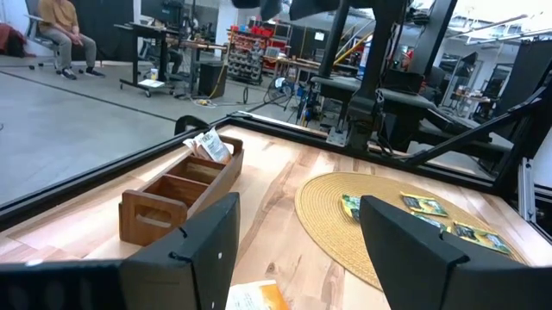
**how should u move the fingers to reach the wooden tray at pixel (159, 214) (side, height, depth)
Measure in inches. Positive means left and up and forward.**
[6.3, -5.1, 8.1]

